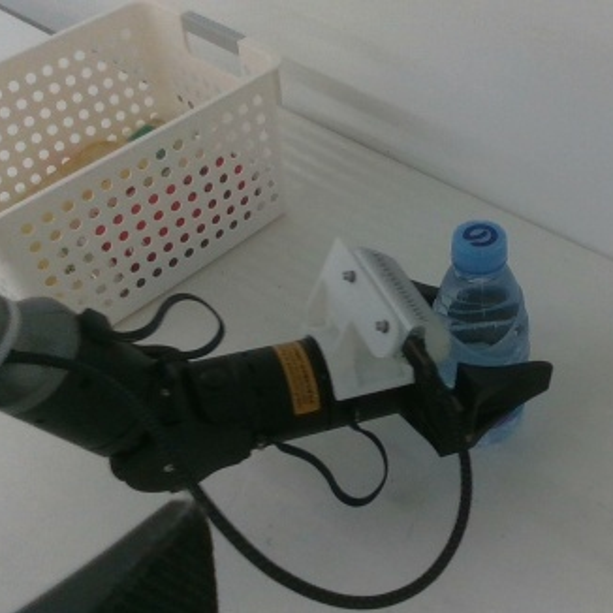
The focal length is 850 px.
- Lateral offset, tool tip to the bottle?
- 2.4 centimetres to the right.
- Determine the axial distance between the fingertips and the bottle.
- Around 37.0 centimetres.
